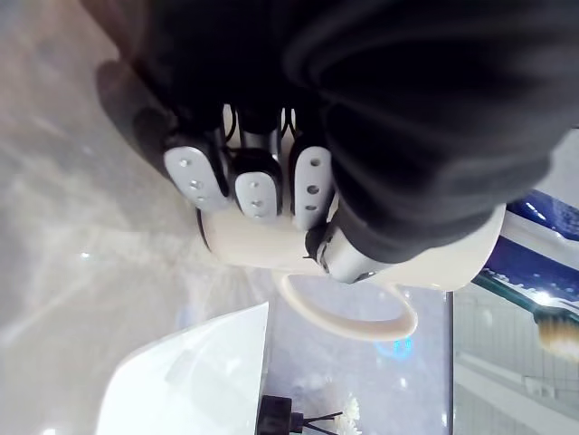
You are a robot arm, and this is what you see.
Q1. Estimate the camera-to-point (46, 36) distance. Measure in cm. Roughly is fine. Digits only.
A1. 6

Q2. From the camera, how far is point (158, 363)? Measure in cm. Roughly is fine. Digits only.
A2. 13

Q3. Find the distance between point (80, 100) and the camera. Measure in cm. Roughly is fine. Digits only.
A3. 8

